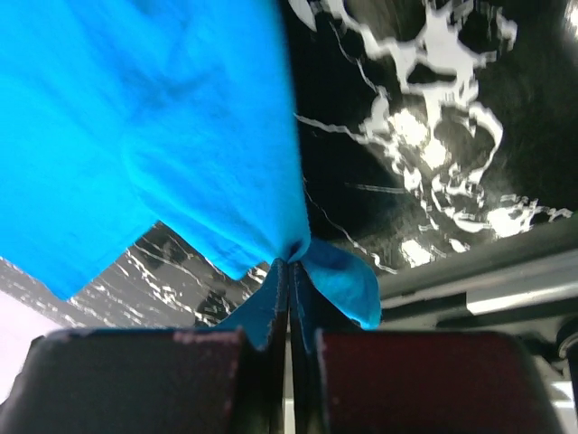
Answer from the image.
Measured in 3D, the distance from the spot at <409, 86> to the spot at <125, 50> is 13.6 centimeters.
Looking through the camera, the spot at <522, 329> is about 20.2 centimeters away.
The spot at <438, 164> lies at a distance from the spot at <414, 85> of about 3.9 centimeters.
